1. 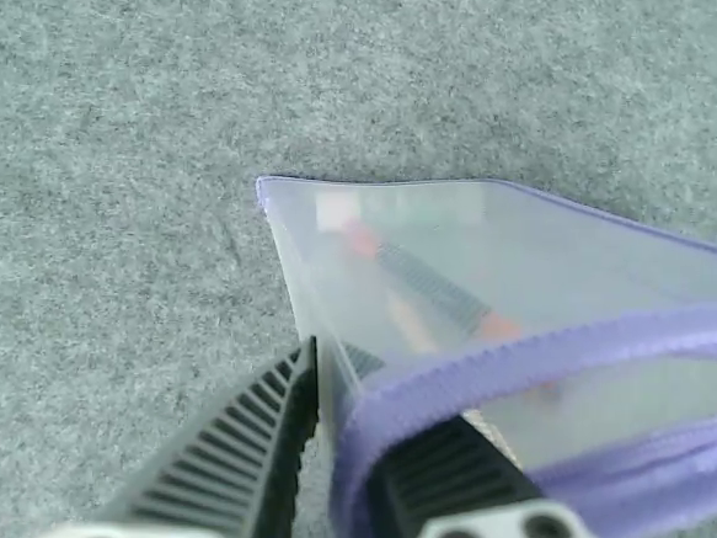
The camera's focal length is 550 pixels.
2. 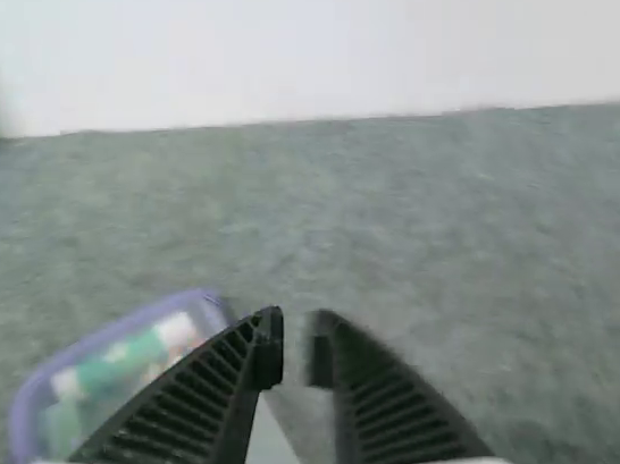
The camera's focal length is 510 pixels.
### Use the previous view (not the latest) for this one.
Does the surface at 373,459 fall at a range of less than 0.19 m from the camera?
Yes.

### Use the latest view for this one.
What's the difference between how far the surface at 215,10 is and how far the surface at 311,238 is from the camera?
About 0.074 m further away.

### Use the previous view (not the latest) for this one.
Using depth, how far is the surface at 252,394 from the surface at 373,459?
It comes to 0.030 m.

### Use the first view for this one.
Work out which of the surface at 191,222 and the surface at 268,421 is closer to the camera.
The nearer one is the surface at 268,421.

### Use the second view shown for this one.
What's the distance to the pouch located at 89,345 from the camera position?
Approximately 0.333 m.

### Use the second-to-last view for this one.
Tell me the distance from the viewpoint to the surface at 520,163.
Estimated at 0.308 m.

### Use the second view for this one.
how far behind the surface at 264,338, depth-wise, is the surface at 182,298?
0.242 m.

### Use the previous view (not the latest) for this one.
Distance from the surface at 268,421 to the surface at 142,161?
Somewhere around 0.211 m.

